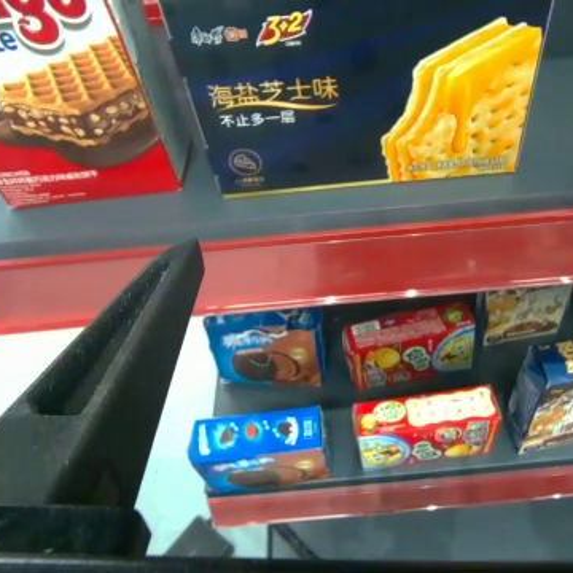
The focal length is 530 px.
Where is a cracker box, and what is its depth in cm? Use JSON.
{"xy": [430, 427], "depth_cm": 52.4}
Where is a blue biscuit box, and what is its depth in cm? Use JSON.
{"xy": [253, 451], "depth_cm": 49.3}
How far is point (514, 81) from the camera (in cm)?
23.0
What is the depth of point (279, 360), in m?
0.571
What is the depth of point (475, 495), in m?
0.581
